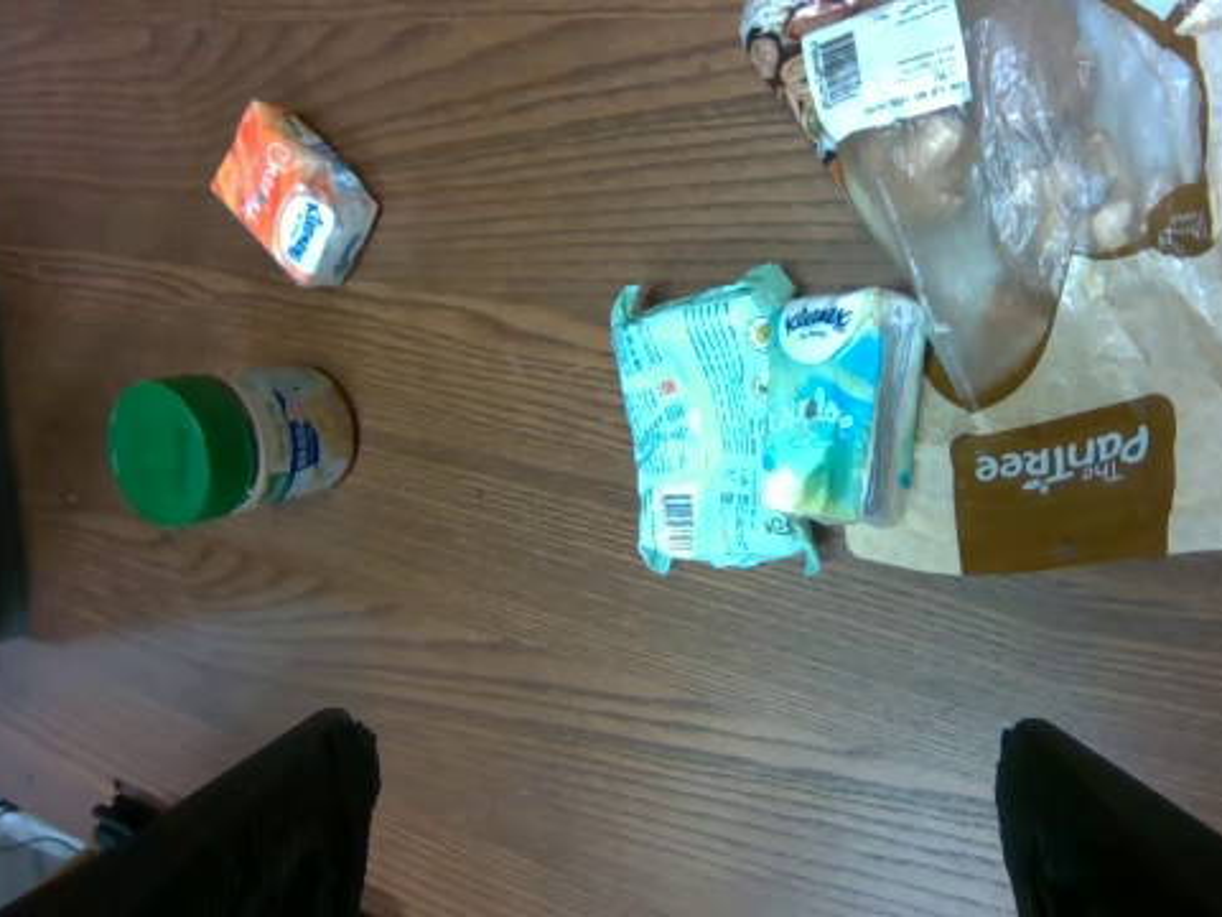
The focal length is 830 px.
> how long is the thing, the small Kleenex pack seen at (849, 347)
7.5 centimeters
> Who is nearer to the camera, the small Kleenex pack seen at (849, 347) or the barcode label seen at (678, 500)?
the small Kleenex pack
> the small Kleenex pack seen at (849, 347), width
4.9 centimeters
